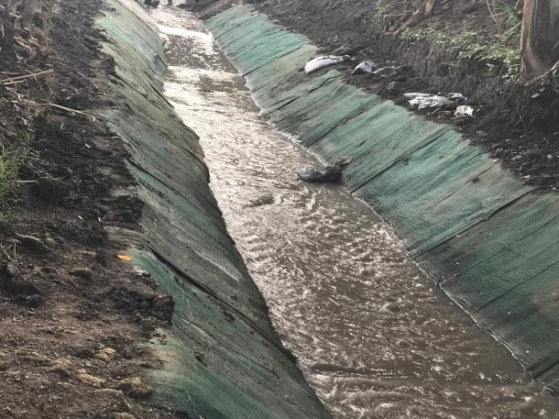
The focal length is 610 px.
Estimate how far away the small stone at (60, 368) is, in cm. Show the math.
Opposite edges: (51, 367), (70, 368)
Real size ≈ 7.6 cm
Size in the image = sqrt((70 - 51)^2 + (368 - 367)^2) = 19 px
Distance = focal length * real size / size in the image = 610 * 7.6 / 19 = 244.0 cm
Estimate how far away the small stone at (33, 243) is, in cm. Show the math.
Opposite edges: (15, 236), (47, 248)
Real size ≈ 18.8 cm
Size in the image = sqrt((47 - 15)^2 + (248 - 236)^2) = 34 px
Distance = focal length * real size / size in the image = 610 * 18.8 / 34 = 337.3 cm
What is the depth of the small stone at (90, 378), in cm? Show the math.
Opposite edges: (77, 373), (103, 386)
Real size ≈ 11.6 cm
Size in the image = sqrt((103 - 77)^2 + (386 - 373)^2) = 29 px
Distance = focal length * real size / size in the image = 610 * 11.6 / 29 = 244.0 cm
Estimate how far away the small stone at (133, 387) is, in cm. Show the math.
Opposite edges: (118, 388), (152, 388)
Real size ≈ 13.4 cm
Size in the image = 152 - 118 = 34 px
Distance = focal length * real size / size in the image = 610 * 13.4 / 34 = 240.4 cm
